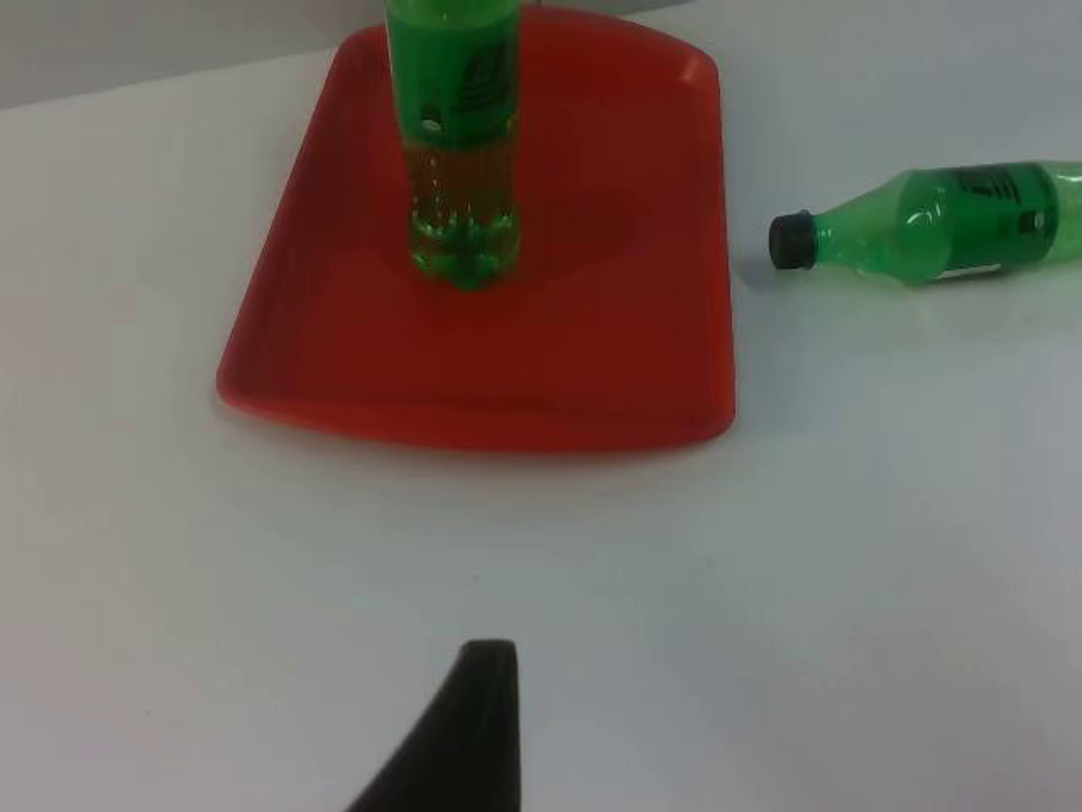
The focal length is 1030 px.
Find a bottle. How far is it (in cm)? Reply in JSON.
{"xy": [937, 224], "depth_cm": 54.2}
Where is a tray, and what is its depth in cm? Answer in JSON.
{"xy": [599, 351], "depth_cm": 54.1}
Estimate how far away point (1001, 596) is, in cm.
45.6
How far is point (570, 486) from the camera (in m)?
0.487
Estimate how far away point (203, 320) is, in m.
0.550
